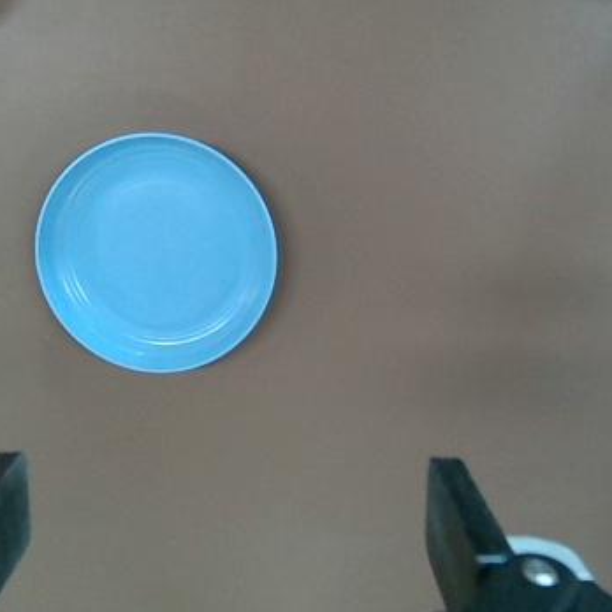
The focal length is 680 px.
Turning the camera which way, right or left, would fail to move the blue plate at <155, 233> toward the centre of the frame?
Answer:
right
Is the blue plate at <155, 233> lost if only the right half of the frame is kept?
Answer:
yes
